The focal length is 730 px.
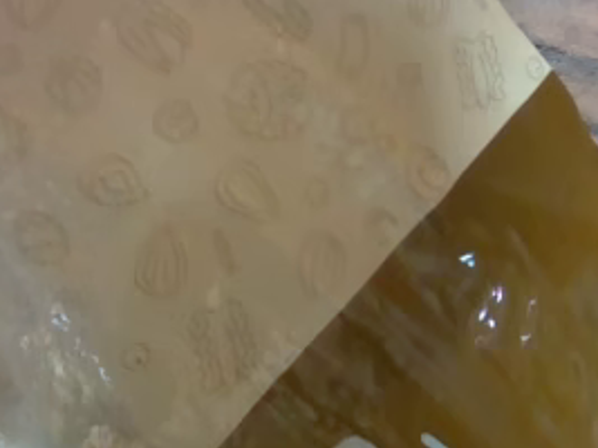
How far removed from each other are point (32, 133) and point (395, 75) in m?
0.036

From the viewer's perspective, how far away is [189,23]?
0.247 ft

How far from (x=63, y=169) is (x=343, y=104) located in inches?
1.10

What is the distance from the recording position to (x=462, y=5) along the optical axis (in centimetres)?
8.0

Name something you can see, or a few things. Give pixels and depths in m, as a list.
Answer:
- pouch [341, 332]: 0.071 m

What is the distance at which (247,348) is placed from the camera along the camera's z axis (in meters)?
0.069

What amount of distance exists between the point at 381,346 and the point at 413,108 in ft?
0.082

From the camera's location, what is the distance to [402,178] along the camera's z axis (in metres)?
0.074

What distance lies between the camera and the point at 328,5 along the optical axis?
7.7 centimetres

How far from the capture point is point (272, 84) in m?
0.074

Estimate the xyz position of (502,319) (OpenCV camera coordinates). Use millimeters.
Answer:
(22, 10, 77)

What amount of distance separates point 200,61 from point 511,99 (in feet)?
0.109

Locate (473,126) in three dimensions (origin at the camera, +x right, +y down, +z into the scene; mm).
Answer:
(19, -10, 77)

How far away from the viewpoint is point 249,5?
7.6cm

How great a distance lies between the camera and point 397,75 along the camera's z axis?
7.7cm
